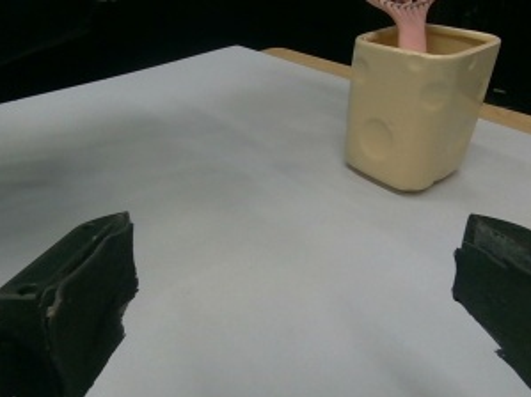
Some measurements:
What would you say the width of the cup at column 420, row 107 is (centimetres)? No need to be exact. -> ~10 centimetres
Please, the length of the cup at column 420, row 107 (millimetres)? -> ~137 millimetres
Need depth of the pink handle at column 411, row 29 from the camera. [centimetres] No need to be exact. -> ~29 centimetres
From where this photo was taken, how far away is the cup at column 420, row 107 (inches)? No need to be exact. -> ~10 inches
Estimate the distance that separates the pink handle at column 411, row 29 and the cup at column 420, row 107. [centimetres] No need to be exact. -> ~7 centimetres
